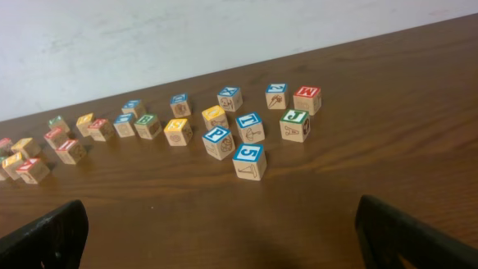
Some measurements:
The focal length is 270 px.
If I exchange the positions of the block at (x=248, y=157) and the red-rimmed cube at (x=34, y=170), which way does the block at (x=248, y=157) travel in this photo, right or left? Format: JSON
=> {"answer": "left"}
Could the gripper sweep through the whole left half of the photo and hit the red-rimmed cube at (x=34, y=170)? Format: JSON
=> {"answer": "yes"}
